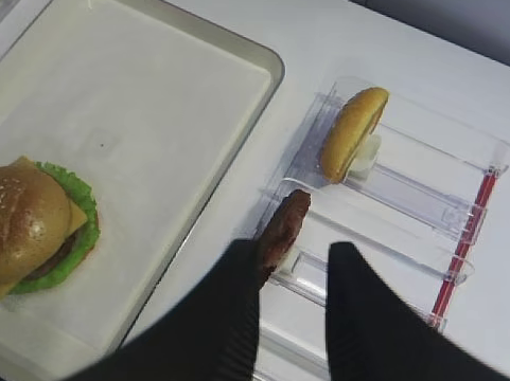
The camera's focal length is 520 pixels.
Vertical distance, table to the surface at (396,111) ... 0 centimetres
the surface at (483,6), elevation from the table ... 5 centimetres
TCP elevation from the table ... 35 centimetres
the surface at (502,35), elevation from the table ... 3 centimetres
